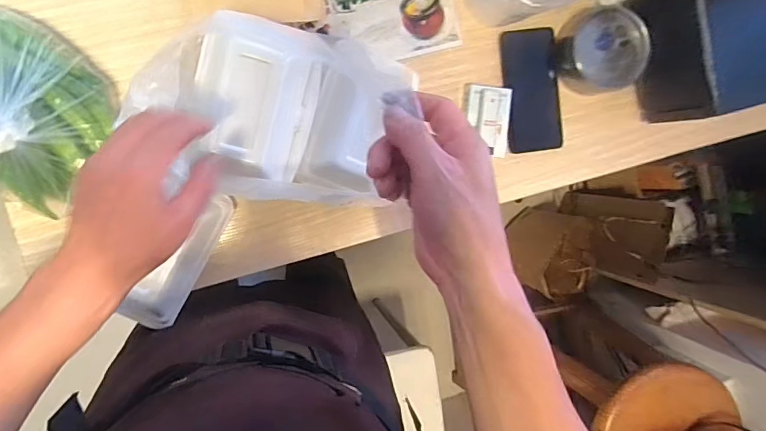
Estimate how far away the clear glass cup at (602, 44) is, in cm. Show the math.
Edge pixels: (555, 49), (651, 49)
Physical size ≈ 12.7 cm
Size in the image = 651 - 555 = 96 px
Focal length ≈ 450 px
Distance = focal length * physical size / size in the image = 450 * 12.7 / 96 = 59.5 cm
